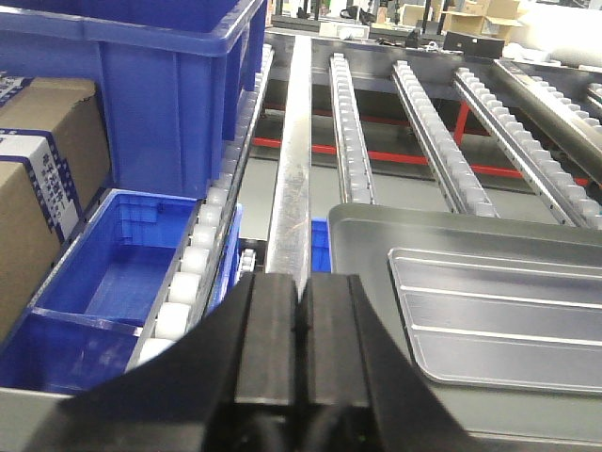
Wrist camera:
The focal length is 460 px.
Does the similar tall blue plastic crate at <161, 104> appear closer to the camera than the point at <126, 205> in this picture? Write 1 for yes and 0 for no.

1

